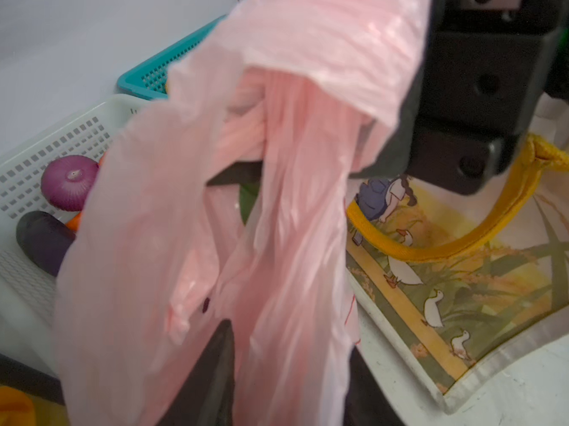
If the robot clears objects from right to left in the image, which does it pick first, the white tote or the purple onion? -> the white tote
Looking from the camera, where would a wedge on the purple onion stop it from drifting sideways into the white tote, left or right? -> right
With a depth crop keeping only points closer than some threshold, which of the white tote or the purple onion could be kept while the other is removed? -> the white tote
Should the photographer's focus distance for the purple onion be set farther or nearer compared with that for the white tote? -> farther
